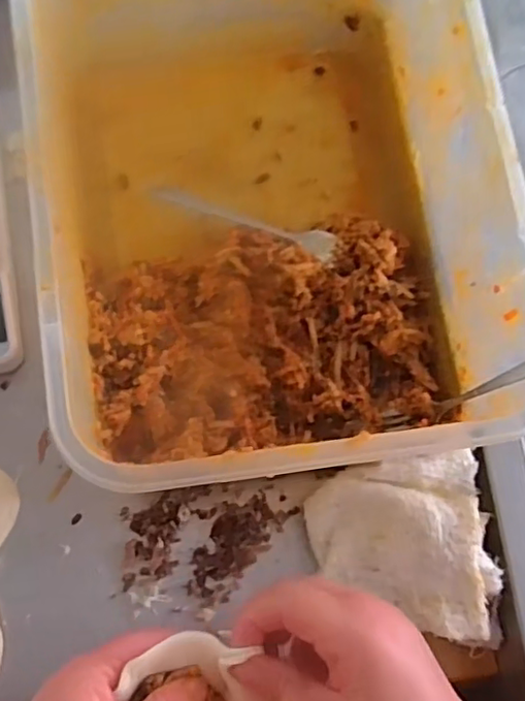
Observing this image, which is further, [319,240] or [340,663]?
[319,240]

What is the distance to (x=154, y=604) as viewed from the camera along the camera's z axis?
0.399m

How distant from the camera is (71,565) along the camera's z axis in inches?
15.82

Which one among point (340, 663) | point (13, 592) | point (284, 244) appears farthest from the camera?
point (284, 244)

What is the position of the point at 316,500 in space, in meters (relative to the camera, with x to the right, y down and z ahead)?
(0.036, 0.103, 0.424)

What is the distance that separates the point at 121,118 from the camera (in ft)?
1.741

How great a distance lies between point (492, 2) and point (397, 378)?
11.96 inches

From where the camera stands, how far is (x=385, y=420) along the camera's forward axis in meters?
0.443

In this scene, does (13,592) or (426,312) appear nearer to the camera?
(13,592)

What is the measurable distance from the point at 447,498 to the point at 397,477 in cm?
3.7

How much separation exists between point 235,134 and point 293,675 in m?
0.416

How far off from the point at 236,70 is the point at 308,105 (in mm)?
64

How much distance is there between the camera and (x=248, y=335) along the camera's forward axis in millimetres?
451

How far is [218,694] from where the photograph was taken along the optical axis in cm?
28.7

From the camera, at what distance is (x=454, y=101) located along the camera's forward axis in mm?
447

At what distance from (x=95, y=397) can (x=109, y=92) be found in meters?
0.262

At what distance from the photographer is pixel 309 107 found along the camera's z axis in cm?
55.6

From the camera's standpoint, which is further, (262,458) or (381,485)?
(381,485)

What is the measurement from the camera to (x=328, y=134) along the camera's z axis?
0.548 m

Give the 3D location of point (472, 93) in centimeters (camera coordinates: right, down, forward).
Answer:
(12.0, -14.3, 43.2)

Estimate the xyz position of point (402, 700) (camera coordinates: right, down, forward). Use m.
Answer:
(0.060, 0.148, 0.254)

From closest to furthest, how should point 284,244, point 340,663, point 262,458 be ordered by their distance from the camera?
1. point 340,663
2. point 262,458
3. point 284,244

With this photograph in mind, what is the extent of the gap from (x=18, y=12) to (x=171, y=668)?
38.2cm
